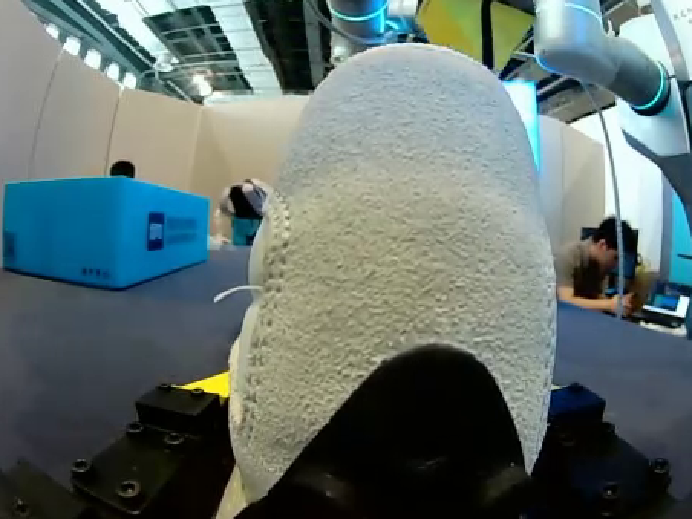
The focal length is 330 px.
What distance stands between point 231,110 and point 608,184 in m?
3.495

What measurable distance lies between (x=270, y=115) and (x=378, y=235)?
2626 millimetres

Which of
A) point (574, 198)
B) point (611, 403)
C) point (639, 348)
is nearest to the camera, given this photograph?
point (611, 403)

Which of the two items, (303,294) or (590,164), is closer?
(303,294)

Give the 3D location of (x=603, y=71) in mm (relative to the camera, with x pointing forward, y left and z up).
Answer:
(319, -397, 293)

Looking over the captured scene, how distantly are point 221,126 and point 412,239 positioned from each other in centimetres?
278.8

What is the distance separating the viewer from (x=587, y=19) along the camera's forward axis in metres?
0.278

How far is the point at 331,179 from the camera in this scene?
0.067 m

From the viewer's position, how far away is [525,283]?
0.062m

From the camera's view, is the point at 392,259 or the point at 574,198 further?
the point at 574,198

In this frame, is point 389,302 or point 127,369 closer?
point 389,302

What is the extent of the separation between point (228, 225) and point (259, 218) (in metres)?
0.277

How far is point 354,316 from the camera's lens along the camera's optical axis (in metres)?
0.061

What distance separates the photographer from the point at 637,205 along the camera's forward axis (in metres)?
2.145

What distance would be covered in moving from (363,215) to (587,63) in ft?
1.710

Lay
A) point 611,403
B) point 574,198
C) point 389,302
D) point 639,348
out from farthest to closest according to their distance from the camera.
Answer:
point 574,198 → point 639,348 → point 611,403 → point 389,302

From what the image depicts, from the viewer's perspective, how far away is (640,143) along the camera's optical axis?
0.413 metres

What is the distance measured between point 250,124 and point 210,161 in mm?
450

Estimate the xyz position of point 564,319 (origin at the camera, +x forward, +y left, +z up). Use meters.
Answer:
(0.332, -0.269, -0.078)

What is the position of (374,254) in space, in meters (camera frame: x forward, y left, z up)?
(0.062, -0.005, 0.001)

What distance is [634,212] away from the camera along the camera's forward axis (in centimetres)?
217.6

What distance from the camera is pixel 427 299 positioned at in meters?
0.059

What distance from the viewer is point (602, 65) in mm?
309
